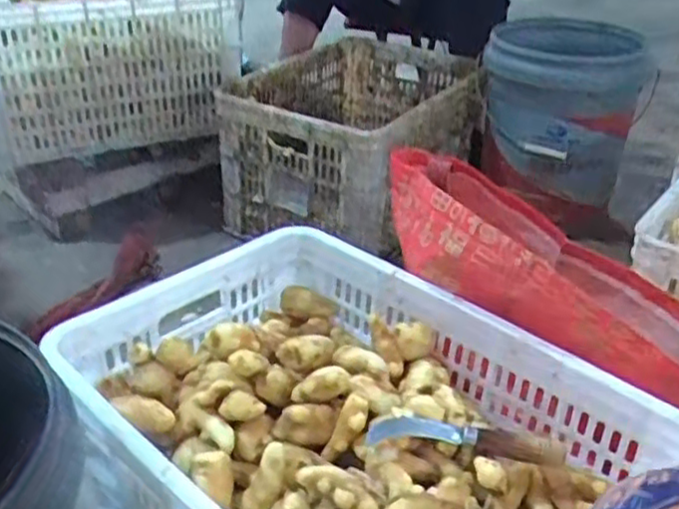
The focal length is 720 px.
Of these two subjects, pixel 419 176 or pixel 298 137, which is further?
pixel 298 137

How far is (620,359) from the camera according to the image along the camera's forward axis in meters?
0.687

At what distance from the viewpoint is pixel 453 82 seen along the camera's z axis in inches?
56.04

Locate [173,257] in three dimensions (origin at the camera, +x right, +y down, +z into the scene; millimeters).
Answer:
(-315, 6, 1369)

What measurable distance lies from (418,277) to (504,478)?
9.23 inches

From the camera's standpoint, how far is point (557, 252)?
785mm

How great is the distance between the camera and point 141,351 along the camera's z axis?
0.710 metres

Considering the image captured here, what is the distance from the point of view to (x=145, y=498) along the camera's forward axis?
2.049 feet

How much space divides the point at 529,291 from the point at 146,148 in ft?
2.895

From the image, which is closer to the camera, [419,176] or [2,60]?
[419,176]

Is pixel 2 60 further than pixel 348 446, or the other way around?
pixel 2 60

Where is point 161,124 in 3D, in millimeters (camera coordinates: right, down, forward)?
(-340, -249, 1368)

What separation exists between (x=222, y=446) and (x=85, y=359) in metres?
0.169

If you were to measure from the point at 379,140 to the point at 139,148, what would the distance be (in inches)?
20.43

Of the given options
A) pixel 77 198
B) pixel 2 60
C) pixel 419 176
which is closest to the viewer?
pixel 419 176

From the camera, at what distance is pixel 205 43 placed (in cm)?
128.6

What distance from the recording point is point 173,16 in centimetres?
125.2

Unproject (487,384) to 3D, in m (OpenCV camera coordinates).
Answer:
(0.156, 0.138, 0.758)

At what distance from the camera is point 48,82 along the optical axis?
4.010 ft

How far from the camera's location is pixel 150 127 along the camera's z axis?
1363mm

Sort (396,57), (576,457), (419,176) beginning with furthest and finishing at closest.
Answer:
(396,57), (419,176), (576,457)

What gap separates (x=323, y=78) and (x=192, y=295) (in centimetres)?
89.5

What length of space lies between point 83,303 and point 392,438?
0.680 metres
